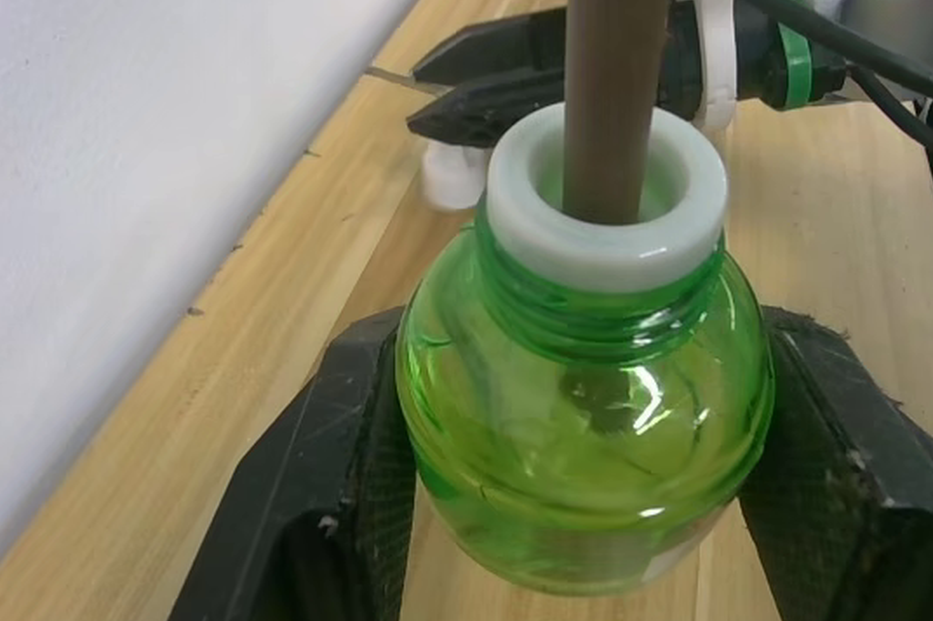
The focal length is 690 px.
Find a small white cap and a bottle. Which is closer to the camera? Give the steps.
Small white cap: pixel (455, 169), depth ≈ 28.0 cm
Bottle: pixel (587, 383), depth ≈ 6.6 cm
Compare the depths: 6.6 < 28.0
Answer: bottle
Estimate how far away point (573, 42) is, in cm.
5.6
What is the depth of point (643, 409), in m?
0.066
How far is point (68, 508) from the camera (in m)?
0.203
